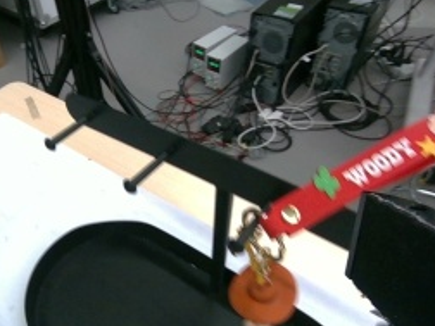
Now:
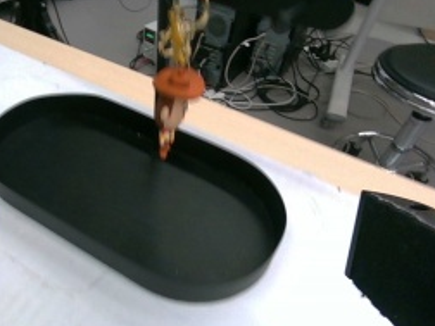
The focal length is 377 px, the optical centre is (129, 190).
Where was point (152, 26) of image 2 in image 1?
[203, 44]
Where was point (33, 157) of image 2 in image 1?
[80, 297]
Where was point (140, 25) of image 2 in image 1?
[189, 39]
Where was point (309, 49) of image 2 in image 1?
[379, 53]
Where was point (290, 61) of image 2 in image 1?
[357, 69]
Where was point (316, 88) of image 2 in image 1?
[388, 100]
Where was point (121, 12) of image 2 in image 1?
[168, 24]
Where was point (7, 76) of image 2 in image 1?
[52, 179]
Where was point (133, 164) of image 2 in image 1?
[188, 309]
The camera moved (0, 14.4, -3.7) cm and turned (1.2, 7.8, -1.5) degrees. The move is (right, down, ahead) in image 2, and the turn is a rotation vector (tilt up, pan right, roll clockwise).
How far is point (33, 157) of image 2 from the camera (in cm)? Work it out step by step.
In image 1: (80, 297)
Lens distortion: small
Without the rotation = (80, 297) rotated by (-1.2, -7.8, 1.5) degrees = (23, 307)
Disparity in y = 307 - 157 = 150 px
Pixels from centre = 307 - 190 = 117 px
Depth = (focal length × move down - pixels from centre × move ahead) / disparity = (377 × 14.4 - 117 × (-3.7)) / 150 = (5428.8 - (-432.9)) / 150 = 5861.7 / 150 = 39.1 cm
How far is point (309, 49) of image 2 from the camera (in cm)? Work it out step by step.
In image 1: (379, 53)
Lens distortion: small
Without the rotation = (379, 53) rotated by (-1.2, -7.8, 1.5) degrees = (312, 77)
Disparity in y = 77 - 49 = 28 px
Pixels from centre = 77 - 190 = -113 px
Depth = (focal length × move down - pixels from centre × move ahead) / disparity = (377 × 14.4 - (-113) × (-3.7)) / 28 = (5428.8 - 418.1) / 28 = 5010.7 / 28 = 179.0 cm
